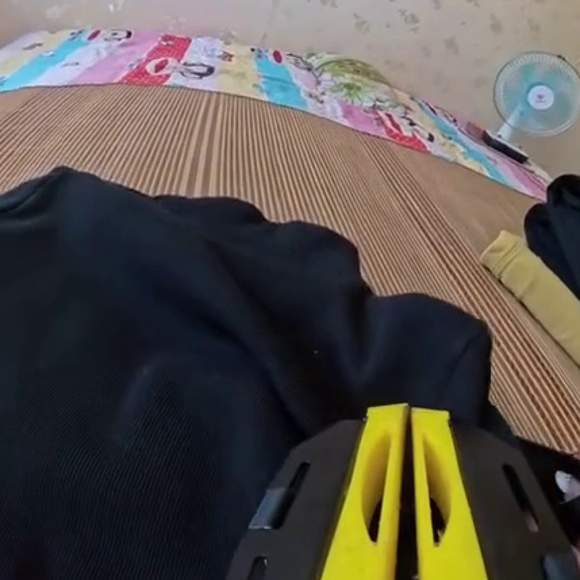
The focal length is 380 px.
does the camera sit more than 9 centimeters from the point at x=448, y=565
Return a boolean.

false

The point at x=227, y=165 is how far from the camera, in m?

0.627

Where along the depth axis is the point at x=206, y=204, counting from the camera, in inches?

15.2

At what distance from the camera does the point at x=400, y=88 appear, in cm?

180.5

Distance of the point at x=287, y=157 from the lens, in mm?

721

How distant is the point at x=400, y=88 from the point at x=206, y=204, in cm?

179.3

